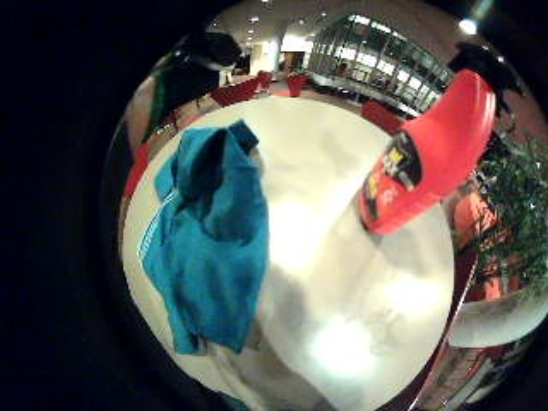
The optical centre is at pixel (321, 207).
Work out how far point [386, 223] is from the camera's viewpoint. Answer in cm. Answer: 15.8cm
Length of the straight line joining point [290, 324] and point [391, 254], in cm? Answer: 16.7cm
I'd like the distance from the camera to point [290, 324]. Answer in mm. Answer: 121mm
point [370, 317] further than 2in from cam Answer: Yes
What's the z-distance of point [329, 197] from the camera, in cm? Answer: 22.1cm
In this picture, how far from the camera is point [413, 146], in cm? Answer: 10.5cm
